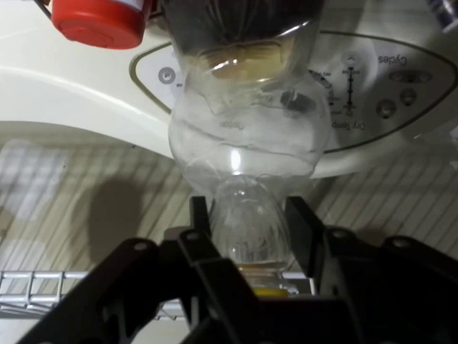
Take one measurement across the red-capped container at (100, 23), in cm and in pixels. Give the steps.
Real size ≈ 6.2 cm
Opposite edges: (53, 24), (145, 24)
Size in pixels = 145 − 53 = 92 px
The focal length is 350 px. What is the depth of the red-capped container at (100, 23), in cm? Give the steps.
Distance from the camera = focal length × real size / size in pixels = 350 × 6.2 / 92 = 23.6 cm
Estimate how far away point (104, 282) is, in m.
0.100
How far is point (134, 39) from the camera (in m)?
0.257
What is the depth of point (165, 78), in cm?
37.9
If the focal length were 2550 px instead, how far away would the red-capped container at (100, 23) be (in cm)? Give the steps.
Distance from the camera = focal length × real size / size in pixels = 2550 × 6.2 / 92 = 171.8 cm
